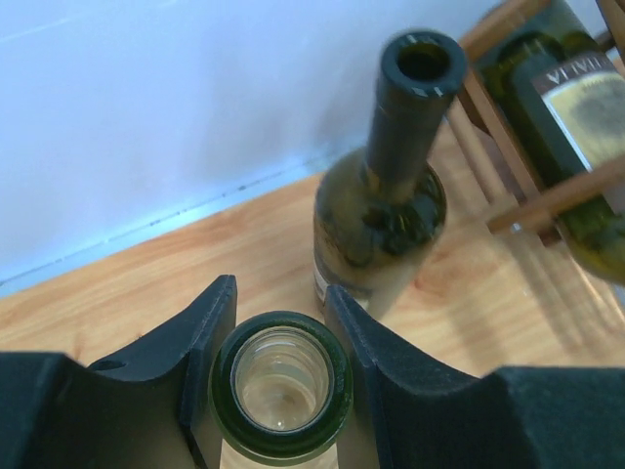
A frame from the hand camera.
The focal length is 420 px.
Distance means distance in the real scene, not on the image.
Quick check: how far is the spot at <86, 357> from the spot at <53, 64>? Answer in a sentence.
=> The vector from the spot at <86, 357> to the spot at <53, 64> has a length of 26.5 centimetres.
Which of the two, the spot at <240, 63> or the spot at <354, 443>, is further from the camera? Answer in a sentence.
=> Depth comparison of the spot at <240, 63> and the spot at <354, 443>: the farther is the spot at <240, 63>.
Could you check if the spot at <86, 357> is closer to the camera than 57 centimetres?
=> Yes
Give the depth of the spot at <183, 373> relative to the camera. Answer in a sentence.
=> Seen from the camera, the spot at <183, 373> lies at a depth of 7.2 centimetres.
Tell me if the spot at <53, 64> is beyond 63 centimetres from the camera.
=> No
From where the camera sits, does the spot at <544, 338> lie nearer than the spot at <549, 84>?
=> No
